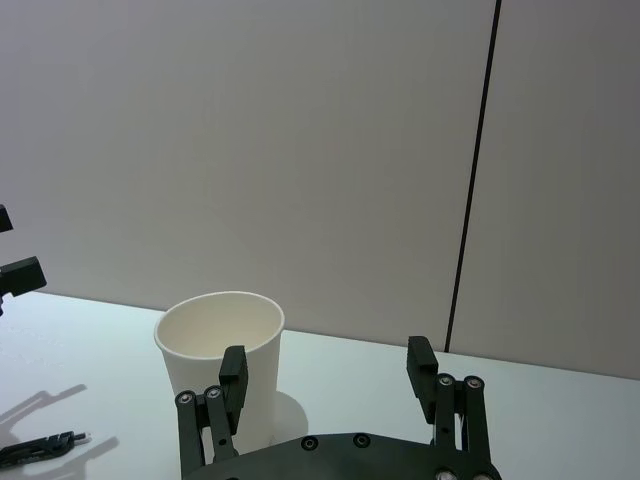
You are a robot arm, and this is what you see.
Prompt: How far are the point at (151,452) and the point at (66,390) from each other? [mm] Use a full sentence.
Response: The actual distance between the point at (151,452) and the point at (66,390) is close to 119 millimetres.

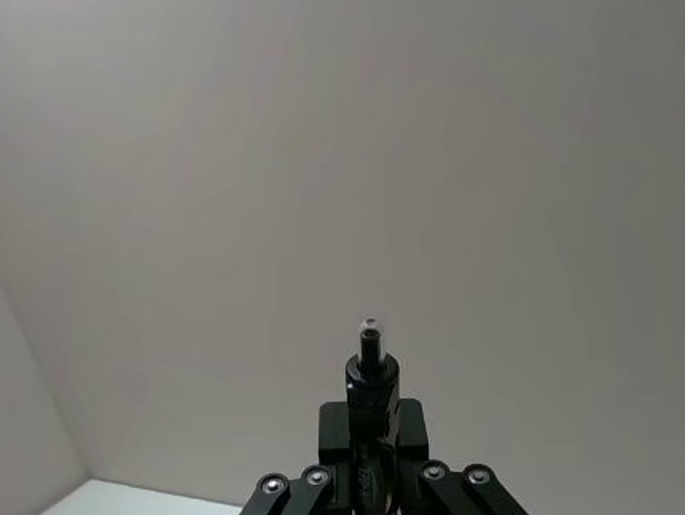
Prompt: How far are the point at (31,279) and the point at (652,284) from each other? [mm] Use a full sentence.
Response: The actual distance between the point at (31,279) and the point at (652,284) is close to 710 millimetres.

